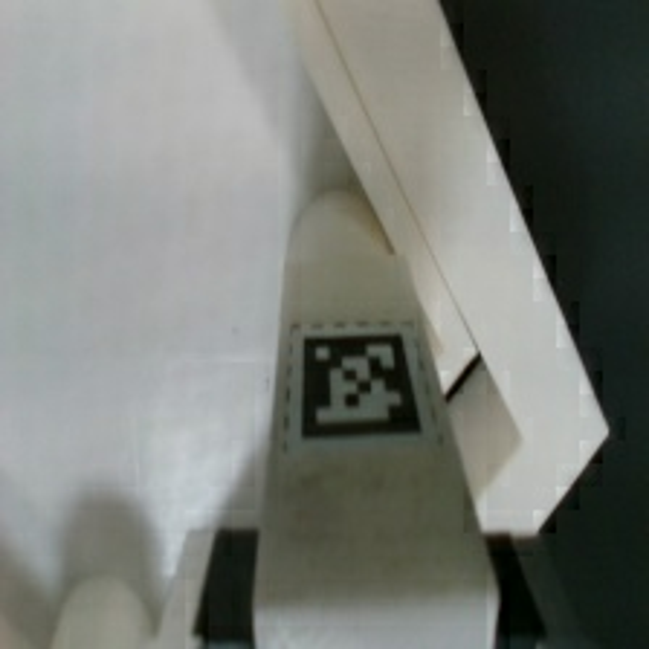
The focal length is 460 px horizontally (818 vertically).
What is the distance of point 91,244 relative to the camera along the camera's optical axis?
136 millimetres

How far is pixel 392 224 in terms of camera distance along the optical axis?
0.378 ft

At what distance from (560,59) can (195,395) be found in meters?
0.128

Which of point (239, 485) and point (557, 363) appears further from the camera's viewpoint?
point (239, 485)

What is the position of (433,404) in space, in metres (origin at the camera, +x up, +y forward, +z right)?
(-0.008, 0.075, 0.017)

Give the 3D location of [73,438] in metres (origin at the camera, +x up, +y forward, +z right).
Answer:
(-0.022, 0.151, -0.084)

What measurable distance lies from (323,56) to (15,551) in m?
0.145

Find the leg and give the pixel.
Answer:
(363,407)

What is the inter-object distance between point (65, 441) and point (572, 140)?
17.1cm

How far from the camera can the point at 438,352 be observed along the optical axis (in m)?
0.125

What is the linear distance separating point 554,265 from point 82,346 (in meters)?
0.153

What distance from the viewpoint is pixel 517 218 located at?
0.116m

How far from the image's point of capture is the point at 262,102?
0.130 metres

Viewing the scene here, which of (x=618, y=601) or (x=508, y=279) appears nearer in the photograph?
(x=508, y=279)

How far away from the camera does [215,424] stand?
0.154m

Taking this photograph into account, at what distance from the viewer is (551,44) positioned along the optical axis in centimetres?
13.5

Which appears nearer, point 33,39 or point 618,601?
point 33,39

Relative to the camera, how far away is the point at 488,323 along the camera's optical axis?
0.123m
